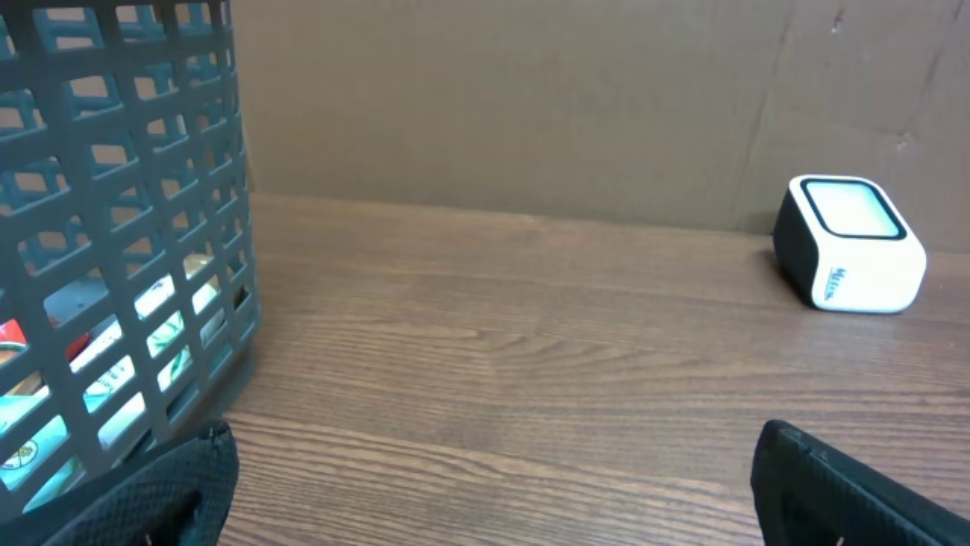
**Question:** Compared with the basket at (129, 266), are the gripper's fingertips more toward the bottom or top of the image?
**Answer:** The gripper's fingertips are closer to the bottom edge than the basket at (129, 266).

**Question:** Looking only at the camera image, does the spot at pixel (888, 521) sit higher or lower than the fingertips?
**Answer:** The spot at pixel (888, 521) is lower in the camera image.

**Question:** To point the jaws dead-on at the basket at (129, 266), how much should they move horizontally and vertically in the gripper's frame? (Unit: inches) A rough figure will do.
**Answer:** Left: 6 inches, then down: 1 inch.

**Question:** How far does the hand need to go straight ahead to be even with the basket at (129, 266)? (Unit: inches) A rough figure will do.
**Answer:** 5 inches.

